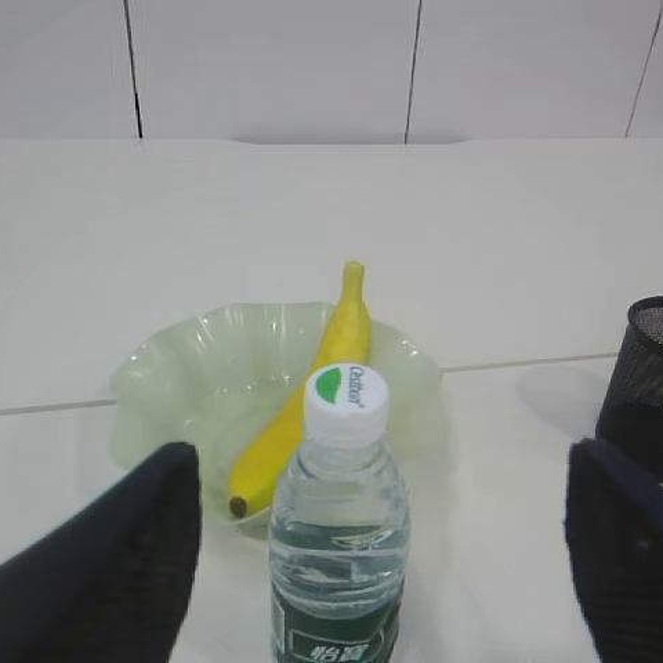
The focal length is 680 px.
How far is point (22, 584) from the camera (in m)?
0.075
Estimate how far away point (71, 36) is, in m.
0.899
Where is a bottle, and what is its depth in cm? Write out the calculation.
Position in the image: (339, 551)
Endpoints: (272, 512), (408, 512)
Size in pixels = 408 − 272 = 136 px
Real size ≈ 5.5 cm
Distance = focal length × real size / size in pixels = 680 × 5.5 / 136 = 27.5 cm
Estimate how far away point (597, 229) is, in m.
0.836
